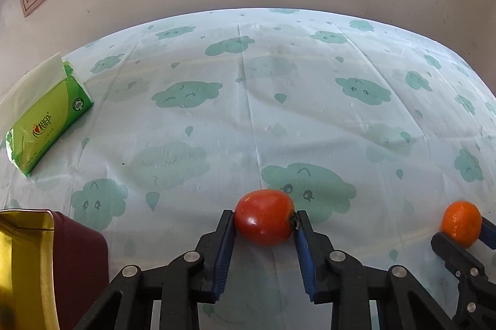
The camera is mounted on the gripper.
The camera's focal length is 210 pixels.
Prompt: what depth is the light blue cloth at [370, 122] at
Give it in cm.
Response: 17.8cm.

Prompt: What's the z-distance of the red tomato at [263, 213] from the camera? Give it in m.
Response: 0.103m.

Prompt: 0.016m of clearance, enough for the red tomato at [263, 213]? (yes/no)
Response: No.

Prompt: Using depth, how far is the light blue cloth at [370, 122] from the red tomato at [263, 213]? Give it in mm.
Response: 139mm.

